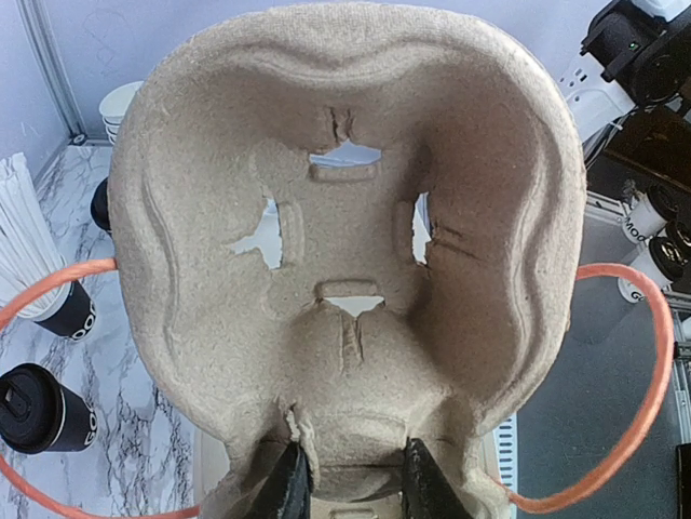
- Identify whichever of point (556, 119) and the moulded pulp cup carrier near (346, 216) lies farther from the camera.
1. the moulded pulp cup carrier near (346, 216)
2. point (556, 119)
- 1.
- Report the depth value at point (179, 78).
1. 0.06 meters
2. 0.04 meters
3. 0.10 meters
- 1.
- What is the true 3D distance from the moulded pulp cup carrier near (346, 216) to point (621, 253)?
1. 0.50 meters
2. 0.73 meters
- 2.
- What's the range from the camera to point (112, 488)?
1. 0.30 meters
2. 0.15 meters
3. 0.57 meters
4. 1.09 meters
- 1.
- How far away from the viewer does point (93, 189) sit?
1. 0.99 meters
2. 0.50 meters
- 2.
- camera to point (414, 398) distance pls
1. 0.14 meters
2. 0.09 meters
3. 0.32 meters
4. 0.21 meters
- 2.
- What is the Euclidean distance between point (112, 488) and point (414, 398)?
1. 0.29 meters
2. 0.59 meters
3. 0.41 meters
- 3.
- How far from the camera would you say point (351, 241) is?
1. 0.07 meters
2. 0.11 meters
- 2.
